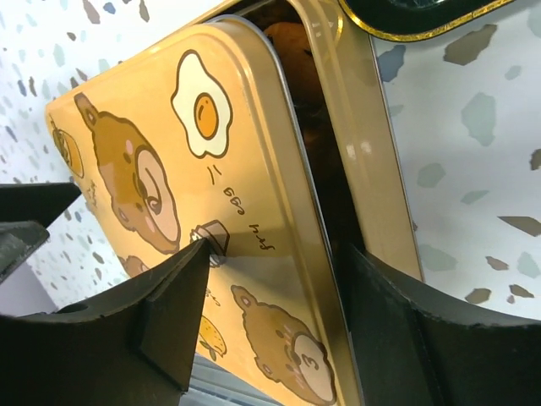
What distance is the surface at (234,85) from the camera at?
3.7 inches

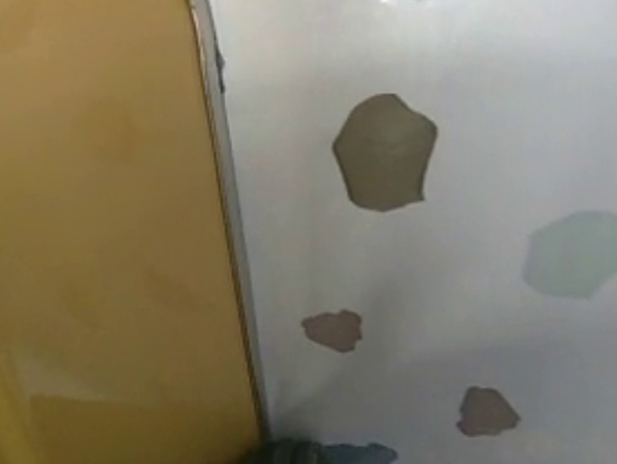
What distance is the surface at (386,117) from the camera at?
4.0 inches

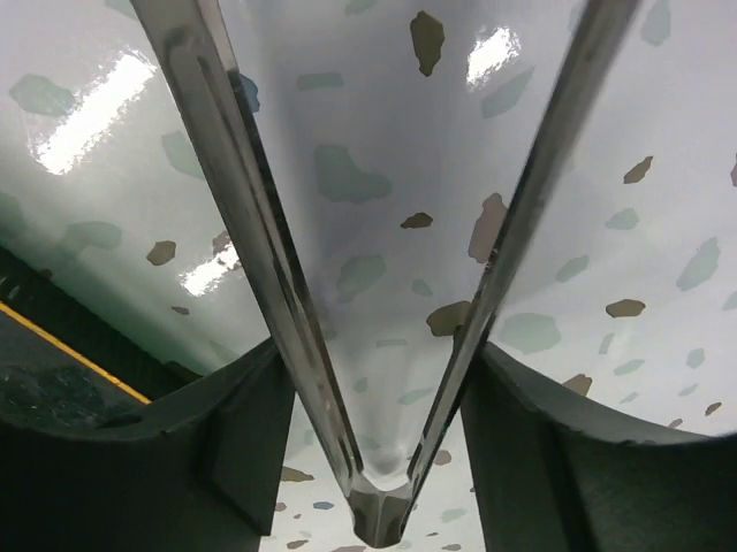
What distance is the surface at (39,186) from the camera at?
4.5 inches

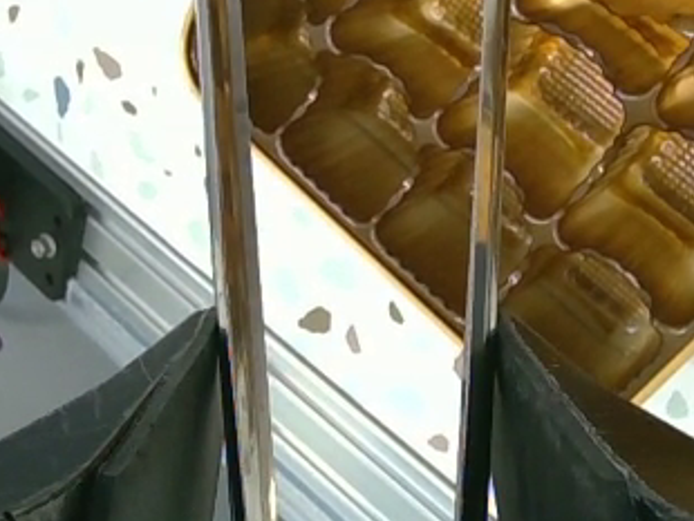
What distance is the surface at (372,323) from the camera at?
14.1 inches

